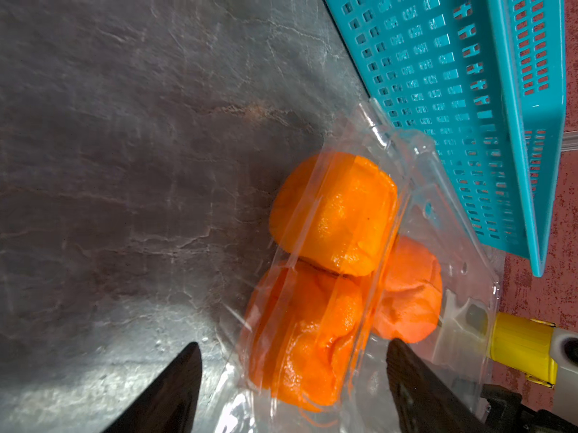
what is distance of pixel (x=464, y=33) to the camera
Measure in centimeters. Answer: About 13.4 cm
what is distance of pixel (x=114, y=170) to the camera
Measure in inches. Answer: About 4.4 in
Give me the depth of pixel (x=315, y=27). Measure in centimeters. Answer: About 18.1 cm
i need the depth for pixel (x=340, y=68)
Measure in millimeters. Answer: About 199 mm
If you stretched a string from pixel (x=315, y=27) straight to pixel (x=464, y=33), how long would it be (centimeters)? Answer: About 9.8 cm
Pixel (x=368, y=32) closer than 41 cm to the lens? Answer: Yes
